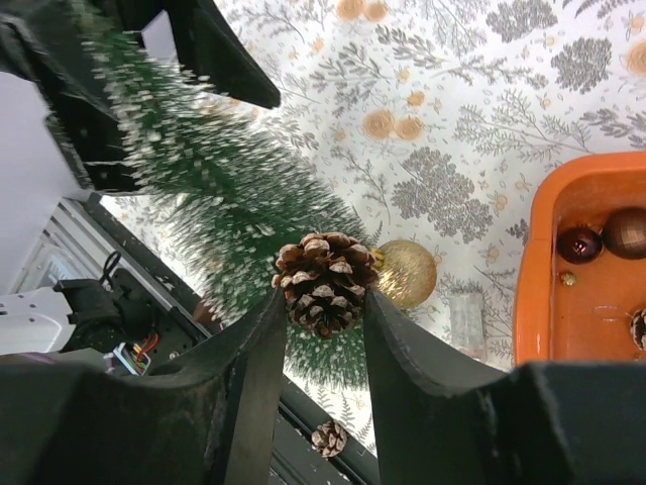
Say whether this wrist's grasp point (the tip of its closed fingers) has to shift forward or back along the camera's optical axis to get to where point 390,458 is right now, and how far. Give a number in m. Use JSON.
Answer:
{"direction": "back", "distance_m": 0.061}

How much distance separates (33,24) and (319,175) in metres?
0.390

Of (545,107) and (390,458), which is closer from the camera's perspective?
(390,458)

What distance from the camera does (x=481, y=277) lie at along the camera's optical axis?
437 millimetres

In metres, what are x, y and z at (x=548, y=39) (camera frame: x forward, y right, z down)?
(0.441, 0.250, -0.233)

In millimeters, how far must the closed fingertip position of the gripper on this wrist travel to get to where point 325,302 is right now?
12

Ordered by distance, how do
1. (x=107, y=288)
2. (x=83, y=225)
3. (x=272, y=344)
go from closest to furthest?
(x=272, y=344)
(x=107, y=288)
(x=83, y=225)

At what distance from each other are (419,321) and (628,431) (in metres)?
0.441

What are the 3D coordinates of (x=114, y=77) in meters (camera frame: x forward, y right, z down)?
(0.146, -0.079, -0.063)

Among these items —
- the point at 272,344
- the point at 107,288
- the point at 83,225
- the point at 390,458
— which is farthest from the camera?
the point at 83,225

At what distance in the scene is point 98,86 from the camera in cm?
17.6

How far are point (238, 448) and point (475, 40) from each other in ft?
1.732

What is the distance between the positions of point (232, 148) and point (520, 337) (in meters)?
0.274

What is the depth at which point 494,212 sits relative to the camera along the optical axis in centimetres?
44.0

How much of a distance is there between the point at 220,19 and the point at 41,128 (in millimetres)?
547

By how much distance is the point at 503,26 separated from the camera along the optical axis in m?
0.461

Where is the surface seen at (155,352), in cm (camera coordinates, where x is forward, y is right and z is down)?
(58.9, -25.6, 15.8)

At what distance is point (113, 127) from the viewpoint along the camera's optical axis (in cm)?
20.2

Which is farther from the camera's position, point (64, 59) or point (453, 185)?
point (453, 185)

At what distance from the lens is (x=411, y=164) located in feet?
1.583

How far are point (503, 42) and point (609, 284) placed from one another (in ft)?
0.966

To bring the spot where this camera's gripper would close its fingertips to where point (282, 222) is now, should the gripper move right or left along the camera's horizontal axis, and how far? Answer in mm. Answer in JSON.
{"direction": "left", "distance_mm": 19}

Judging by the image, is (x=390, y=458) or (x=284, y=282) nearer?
(x=390, y=458)

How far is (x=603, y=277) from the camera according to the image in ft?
1.267

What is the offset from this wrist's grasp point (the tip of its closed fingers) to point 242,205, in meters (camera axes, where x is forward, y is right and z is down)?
(0.028, -0.036, -0.038)

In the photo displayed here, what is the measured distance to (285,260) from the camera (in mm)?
138

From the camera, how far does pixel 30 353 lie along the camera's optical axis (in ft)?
1.441
